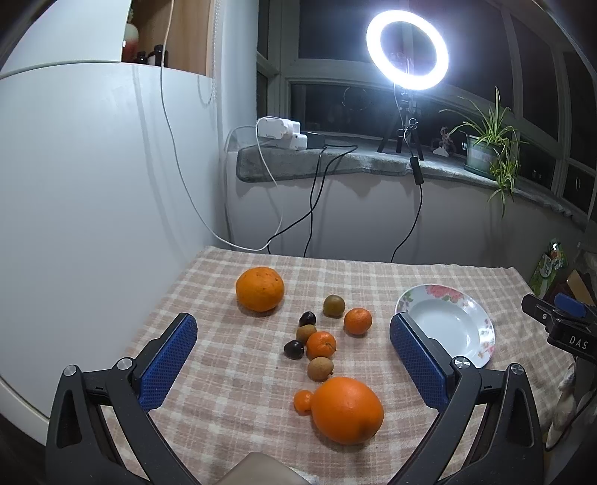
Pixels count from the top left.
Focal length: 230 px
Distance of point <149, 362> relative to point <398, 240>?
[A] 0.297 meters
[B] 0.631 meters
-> [B] 0.631 meters
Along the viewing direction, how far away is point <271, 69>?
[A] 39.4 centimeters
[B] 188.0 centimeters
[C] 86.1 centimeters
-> [C] 86.1 centimeters
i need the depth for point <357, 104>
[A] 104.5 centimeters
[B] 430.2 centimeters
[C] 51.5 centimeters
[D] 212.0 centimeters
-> [A] 104.5 centimeters
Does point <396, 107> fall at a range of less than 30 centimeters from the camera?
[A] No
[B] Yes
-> [A] No
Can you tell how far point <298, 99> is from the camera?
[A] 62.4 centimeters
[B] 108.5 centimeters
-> [B] 108.5 centimeters
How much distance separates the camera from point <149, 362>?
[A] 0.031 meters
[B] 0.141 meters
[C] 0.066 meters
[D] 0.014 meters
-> [C] 0.066 meters
